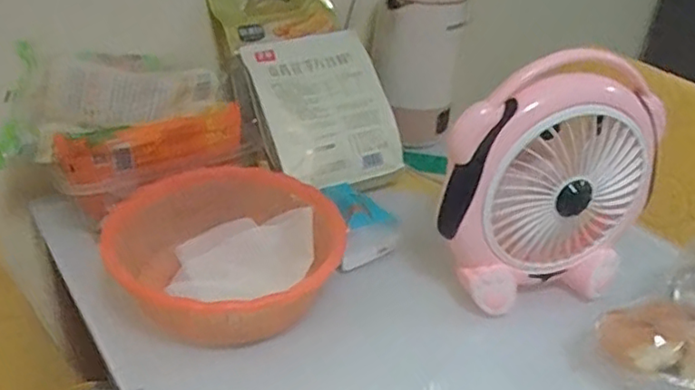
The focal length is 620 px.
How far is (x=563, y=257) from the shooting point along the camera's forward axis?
27.96 inches

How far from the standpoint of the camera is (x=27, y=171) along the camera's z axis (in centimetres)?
74.1

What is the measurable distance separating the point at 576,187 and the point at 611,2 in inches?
36.51

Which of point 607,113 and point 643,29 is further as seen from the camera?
point 643,29

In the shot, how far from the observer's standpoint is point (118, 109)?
28.11 inches

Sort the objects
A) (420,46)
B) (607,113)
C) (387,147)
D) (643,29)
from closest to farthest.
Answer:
(607,113) < (387,147) < (420,46) < (643,29)

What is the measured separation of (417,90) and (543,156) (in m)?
0.479

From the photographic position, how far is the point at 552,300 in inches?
30.01

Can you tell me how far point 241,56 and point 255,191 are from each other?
0.199 m

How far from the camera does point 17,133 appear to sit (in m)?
0.718

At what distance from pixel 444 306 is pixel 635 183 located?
264mm

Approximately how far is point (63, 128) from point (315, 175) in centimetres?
31.1

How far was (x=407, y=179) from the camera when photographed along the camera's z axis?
91.5 centimetres

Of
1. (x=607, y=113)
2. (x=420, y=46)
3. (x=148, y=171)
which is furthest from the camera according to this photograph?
(x=420, y=46)

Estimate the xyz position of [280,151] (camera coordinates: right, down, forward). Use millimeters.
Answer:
(-88, -58, 821)

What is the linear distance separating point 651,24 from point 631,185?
1115 mm

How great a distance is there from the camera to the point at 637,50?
5.288 ft

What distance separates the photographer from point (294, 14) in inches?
37.18

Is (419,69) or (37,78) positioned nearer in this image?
(37,78)

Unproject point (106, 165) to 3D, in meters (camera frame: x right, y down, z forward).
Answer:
(-0.286, -0.035, 0.740)

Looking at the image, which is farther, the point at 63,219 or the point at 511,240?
the point at 63,219

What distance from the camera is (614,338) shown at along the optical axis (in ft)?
2.039

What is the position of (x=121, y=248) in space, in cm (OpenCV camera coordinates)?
(-26.3, 6.2, 72.3)
